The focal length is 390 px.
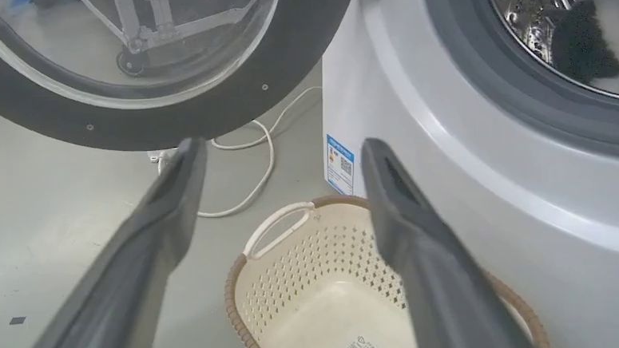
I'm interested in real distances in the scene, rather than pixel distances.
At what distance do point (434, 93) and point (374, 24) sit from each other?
113mm

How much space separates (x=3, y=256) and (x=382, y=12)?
771 mm

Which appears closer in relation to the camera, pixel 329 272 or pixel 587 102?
pixel 587 102

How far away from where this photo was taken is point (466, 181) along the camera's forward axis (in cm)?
45.8

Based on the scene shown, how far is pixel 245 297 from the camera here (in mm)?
491

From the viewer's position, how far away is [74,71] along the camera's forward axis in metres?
0.35

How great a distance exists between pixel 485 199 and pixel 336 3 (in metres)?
0.27

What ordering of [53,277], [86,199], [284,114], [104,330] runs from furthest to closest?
[284,114], [86,199], [53,277], [104,330]

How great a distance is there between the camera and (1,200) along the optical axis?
788 millimetres

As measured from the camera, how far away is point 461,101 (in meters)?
0.44

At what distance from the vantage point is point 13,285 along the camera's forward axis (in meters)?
0.63

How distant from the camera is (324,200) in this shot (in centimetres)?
54.1

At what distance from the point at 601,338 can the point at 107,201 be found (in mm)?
796

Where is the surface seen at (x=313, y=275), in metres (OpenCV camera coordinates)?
(0.004, 0.150, 0.603)

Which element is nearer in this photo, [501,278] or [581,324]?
[581,324]

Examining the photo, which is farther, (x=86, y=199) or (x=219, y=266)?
(x=86, y=199)

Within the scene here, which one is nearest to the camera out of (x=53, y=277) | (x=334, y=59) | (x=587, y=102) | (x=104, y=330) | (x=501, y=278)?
(x=104, y=330)

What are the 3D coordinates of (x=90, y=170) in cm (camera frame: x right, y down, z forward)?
(-50.0, -0.6, 85.0)

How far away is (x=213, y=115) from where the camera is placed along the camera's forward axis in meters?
0.46

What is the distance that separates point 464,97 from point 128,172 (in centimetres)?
70.7

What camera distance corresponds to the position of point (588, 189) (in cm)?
36.8

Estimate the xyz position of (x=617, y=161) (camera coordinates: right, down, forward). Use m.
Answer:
(0.254, -0.011, 0.340)

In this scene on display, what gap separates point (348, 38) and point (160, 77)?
0.26 m
